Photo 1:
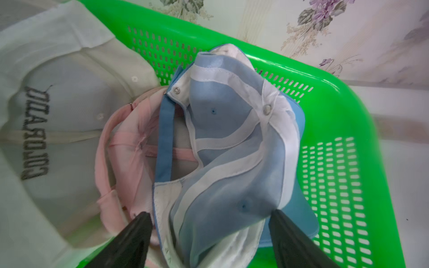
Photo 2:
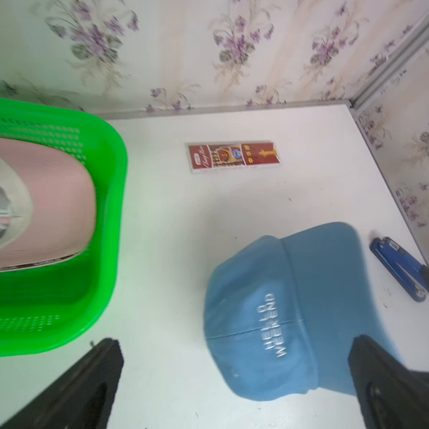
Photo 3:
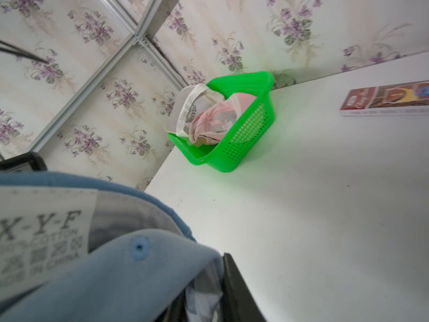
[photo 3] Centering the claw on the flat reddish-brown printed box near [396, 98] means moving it 296 millimetres to the right and 45 millimetres up.
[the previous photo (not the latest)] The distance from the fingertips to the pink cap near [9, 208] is 389 millimetres.
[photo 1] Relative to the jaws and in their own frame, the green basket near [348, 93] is 173 millimetres to the right, 44 millimetres up and 128 millimetres forward.
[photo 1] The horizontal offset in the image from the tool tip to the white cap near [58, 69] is 140 millimetres to the left.
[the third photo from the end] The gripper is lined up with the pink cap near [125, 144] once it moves 87 millimetres to the left and 9 millimetres up.
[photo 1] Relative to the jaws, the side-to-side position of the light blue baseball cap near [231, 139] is 21 millimetres to the right.
